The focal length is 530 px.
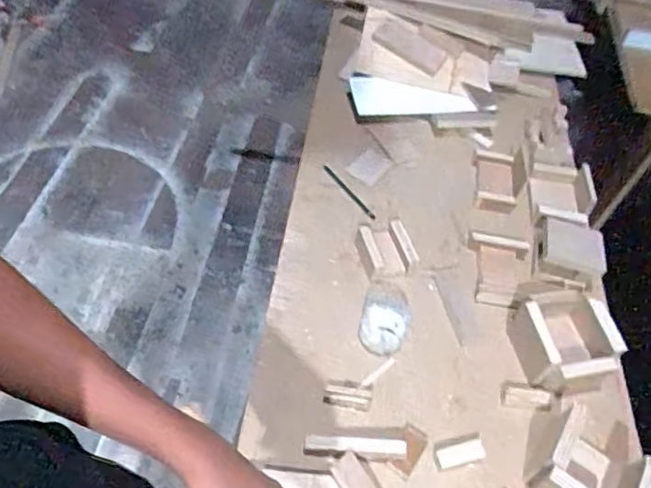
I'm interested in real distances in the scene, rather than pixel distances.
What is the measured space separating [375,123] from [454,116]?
0.494 feet

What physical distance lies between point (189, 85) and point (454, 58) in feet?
4.545

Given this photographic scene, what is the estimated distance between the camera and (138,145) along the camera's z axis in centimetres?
190.4

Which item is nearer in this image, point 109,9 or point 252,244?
point 252,244

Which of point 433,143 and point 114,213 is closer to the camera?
point 433,143

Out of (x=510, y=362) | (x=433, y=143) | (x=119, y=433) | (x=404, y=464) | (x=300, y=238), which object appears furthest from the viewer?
(x=433, y=143)

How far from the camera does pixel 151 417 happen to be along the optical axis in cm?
41.4

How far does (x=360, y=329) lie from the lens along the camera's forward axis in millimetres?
755

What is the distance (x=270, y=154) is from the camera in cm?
191.0

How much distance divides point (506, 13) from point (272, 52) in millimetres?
1035

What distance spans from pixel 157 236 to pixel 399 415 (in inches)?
49.26

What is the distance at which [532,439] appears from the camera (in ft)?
2.234

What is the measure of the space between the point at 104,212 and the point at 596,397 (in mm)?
1586

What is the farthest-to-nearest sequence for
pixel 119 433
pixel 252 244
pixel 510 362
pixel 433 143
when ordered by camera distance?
pixel 252 244, pixel 433 143, pixel 510 362, pixel 119 433

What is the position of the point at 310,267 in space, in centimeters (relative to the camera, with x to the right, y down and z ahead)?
(-2.3, 3.6, 83.0)

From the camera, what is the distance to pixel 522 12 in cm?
117.0

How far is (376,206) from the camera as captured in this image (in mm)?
920

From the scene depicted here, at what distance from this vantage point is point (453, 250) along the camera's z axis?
2.802 ft

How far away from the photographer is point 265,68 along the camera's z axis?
2.024m

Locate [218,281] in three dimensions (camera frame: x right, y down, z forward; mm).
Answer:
(-330, 118, 1666)

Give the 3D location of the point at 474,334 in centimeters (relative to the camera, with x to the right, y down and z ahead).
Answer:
(21.6, 13.1, 76.8)

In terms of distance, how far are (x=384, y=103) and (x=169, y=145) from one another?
1.348 meters

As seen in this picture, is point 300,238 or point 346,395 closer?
point 346,395
